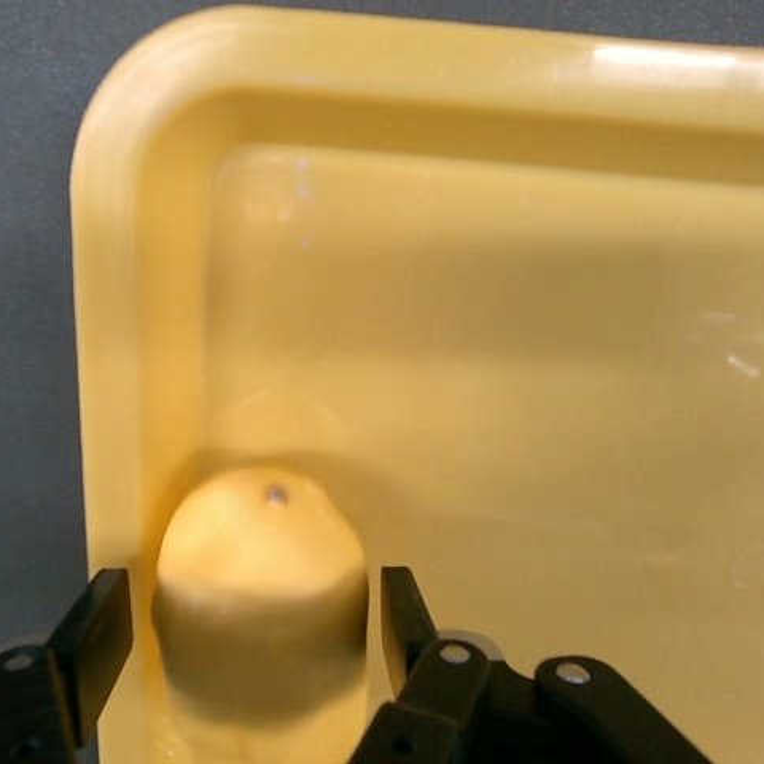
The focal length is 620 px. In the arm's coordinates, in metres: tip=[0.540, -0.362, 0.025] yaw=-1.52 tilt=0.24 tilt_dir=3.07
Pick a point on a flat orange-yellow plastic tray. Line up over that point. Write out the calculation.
Flat orange-yellow plastic tray: at (449, 239)
Where the gripper would land: (255, 622)
Error right in the picture ≈ 0.051 m
Error up in the picture ≈ 0.097 m
Picture right, in the arm's axes = (cos(yaw), sin(yaw)) = (cos(-1.52), sin(-1.52)) = (0.051, -0.999)
Picture up, in the arm's axes = (-sin(yaw), cos(yaw)) = (0.999, 0.051)
Move = error right * picture right + error up * picture up = 0.051 * (0.051, -0.999) + 0.097 * (0.999, 0.051) = (0.100, -0.046) m
Goal = tip + move = (0.540, -0.362) + (0.100, -0.046) = (0.640, -0.408) m
Length of the move = sqrt(0.100^2 + (-0.046)^2) = 0.110 m
Lined up before moving (within 0.02 m)? 0.110 >= 0.02, so no
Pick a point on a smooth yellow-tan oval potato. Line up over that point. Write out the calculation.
Smooth yellow-tan oval potato: at (261, 565)
Where the gripper would land: (255, 622)
Error right in the picture ≈ 0.003 m
Error up in the picture ≈ 0.029 m
Picture right, in the arm's axes = (cos(yaw), sin(yaw)) = (cos(-1.52), sin(-1.52)) = (0.051, -0.999)
Picture up, in the arm's axes = (-sin(yaw), cos(yaw)) = (0.999, 0.051)
Move = error right * picture right + error up * picture up = 0.003 * (0.051, -0.999) + 0.029 * (0.999, 0.051) = (0.029, -0.002) m
Goal = tip + move = (0.540, -0.362) + (0.029, -0.002) = (0.569, -0.364) m
Length of the move = sqrt(0.029^2 + (-0.002)^2) = 0.029 m
Lined up before moving (within 0.02 m)? 0.029 >= 0.02, so no
